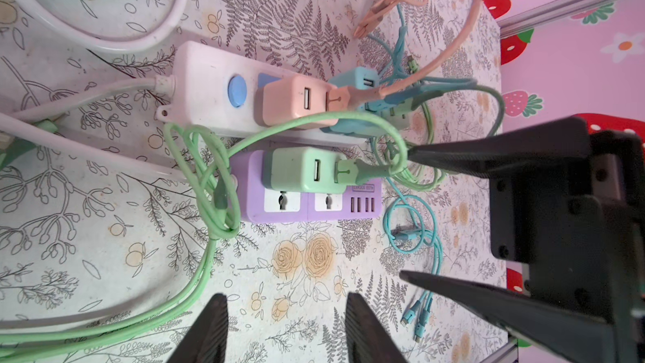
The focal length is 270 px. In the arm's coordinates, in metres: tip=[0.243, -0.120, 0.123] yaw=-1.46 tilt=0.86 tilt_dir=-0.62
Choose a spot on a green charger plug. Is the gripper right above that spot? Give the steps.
Green charger plug: at (302, 170)
Where the gripper would land: (178, 252)
Error right in the picture ≈ 0.046 m
Error up in the picture ≈ 0.049 m
Picture right, in the arm's axes = (cos(yaw), sin(yaw)) = (cos(-1.46), sin(-1.46)) = (0.111, -0.994)
Picture up, in the arm's axes = (-sin(yaw), cos(yaw)) = (0.994, 0.111)
Move = error right × picture right + error up × picture up = 0.046 × (0.111, -0.994) + 0.049 × (0.994, 0.111) = (0.054, -0.040) m
Target = tip + move = (0.243, -0.120) + (0.054, -0.040) = (0.297, -0.160) m
Length of the move = √(0.054² + (-0.040)²) = 0.067 m
Lined up (within 0.02 m)? 0.067 ≥ 0.02, so no
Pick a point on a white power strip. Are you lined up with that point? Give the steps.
White power strip: at (205, 85)
Where the gripper would land: (178, 252)
Error right in the picture ≈ 0.001 m
Error up in the picture ≈ 0.100 m
Picture right, in the arm's axes = (cos(yaw), sin(yaw)) = (cos(-1.46), sin(-1.46)) = (0.111, -0.994)
Picture up, in the arm's axes = (-sin(yaw), cos(yaw)) = (0.994, 0.111)
Move = error right × picture right + error up × picture up = 0.001 × (0.111, -0.994) + 0.100 × (0.994, 0.111) = (0.100, 0.010) m
Target = tip + move = (0.243, -0.120) + (0.100, 0.010) = (0.343, -0.110) m
Length of the move = √(0.100² + 0.010²) = 0.100 m
Lined up (within 0.02 m)? 0.100 ≥ 0.02, so no
